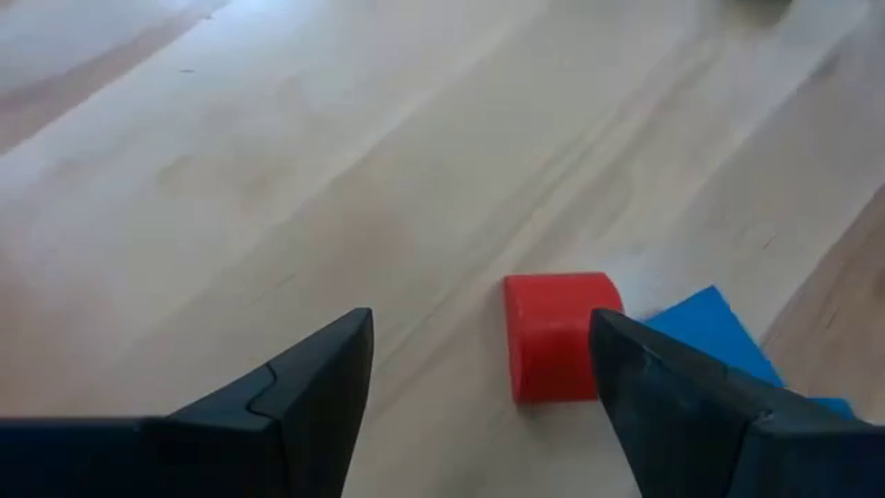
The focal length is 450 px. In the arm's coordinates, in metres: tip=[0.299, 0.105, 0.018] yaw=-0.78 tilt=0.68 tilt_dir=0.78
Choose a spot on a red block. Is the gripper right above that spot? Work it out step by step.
Red block: pixel (559, 334)
Going straight down, the gripper lands at: (478, 348)
Gap right in the image ≈ 0.021 m
Gap up in the image ≈ 0.001 m
Image right, in the arm's axes = (cos(yaw), sin(yaw)) = (cos(-0.78), sin(-0.78)) = (0.711, -0.703)
Image up, in the arm's axes = (-sin(yaw), cos(yaw)) = (0.703, 0.711)
Move = gap right * image right + gap up * image up = 0.021 * (0.711, -0.703) + 0.001 * (0.703, 0.711) = (0.016, -0.014) m
Target = tip + move = (0.299, 0.105) + (0.016, -0.014) = (0.315, 0.091) m
Length of the move = sqrt(0.016^2 + (-0.014)^2) = 0.021 m
Lined up (within 0.02 m)? 0.021 >= 0.02, so no
